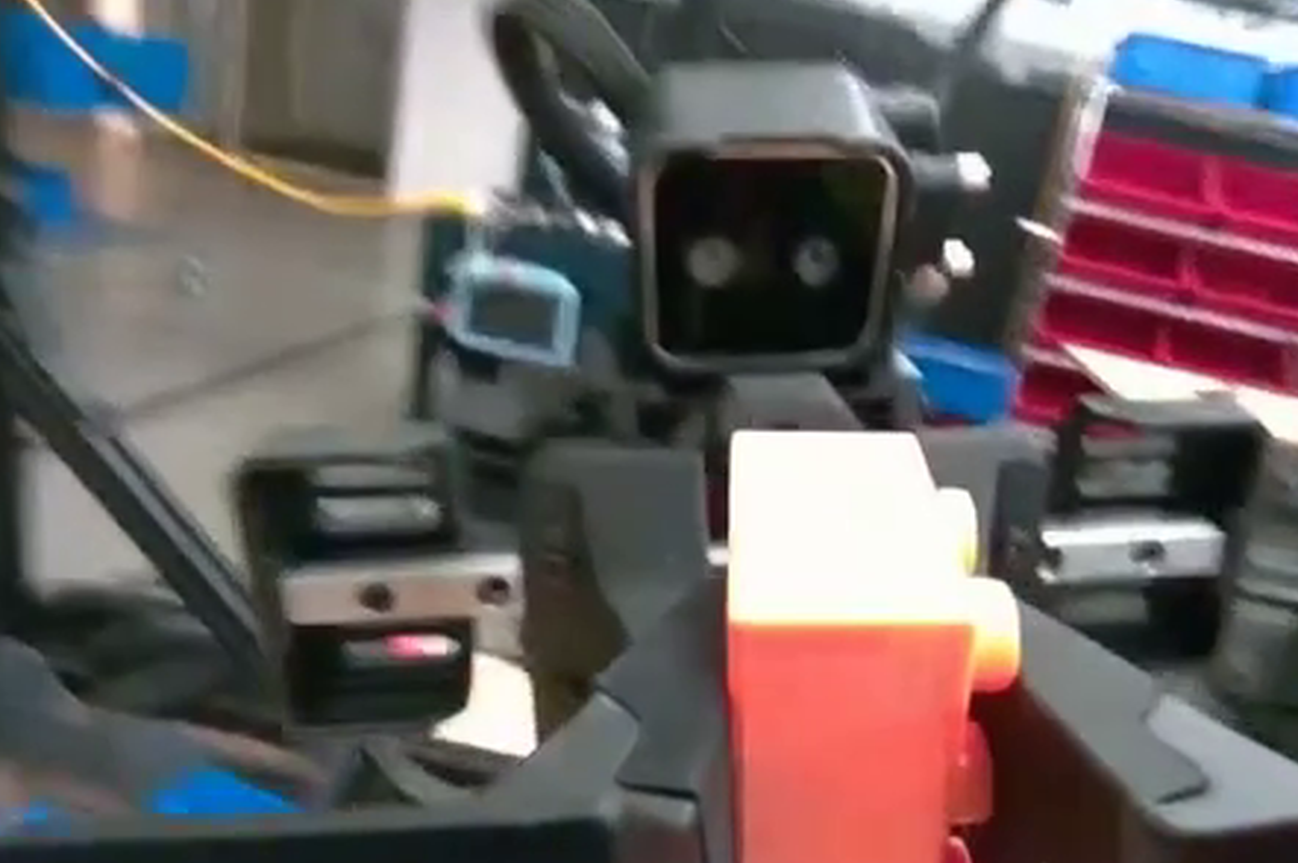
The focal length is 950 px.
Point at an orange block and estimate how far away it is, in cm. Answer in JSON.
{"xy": [873, 635], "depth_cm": 7.5}
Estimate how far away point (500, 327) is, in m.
2.47
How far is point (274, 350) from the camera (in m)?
3.63
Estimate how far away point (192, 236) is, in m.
4.66
